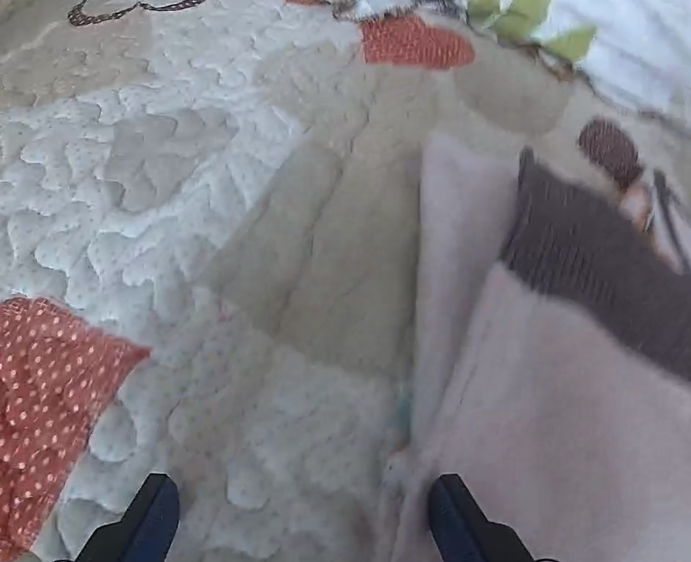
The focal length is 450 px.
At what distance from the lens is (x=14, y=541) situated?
88 millimetres

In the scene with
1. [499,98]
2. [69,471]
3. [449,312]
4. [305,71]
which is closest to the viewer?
[69,471]

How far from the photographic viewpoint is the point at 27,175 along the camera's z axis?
16.3 centimetres

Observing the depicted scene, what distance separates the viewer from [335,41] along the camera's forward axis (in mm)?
259

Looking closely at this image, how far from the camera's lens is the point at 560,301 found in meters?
0.151

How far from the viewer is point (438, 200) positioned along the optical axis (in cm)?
18.8

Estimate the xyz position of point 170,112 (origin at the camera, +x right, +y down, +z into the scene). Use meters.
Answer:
(-0.082, -0.086, 0.198)

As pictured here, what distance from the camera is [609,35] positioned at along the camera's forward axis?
0.916ft

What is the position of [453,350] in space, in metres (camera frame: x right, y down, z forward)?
(0.036, 0.022, 0.146)

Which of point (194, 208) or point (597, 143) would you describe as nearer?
point (194, 208)

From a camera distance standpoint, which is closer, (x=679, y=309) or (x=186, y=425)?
(x=186, y=425)

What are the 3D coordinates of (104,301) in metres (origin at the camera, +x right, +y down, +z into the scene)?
(-0.083, 0.005, 0.139)

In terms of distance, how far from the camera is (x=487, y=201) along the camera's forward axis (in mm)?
183

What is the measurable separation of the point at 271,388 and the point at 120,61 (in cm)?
21.1

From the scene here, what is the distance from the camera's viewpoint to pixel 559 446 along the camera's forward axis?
123 millimetres

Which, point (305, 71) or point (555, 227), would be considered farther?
point (305, 71)

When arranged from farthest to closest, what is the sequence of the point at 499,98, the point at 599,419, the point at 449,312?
the point at 499,98 → the point at 449,312 → the point at 599,419

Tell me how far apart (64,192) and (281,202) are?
0.094 m

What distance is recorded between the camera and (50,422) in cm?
11.2

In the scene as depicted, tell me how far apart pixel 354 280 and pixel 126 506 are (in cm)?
11.1

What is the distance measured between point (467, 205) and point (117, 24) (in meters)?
0.251

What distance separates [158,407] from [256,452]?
0.108 feet

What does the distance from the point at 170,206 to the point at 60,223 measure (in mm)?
47
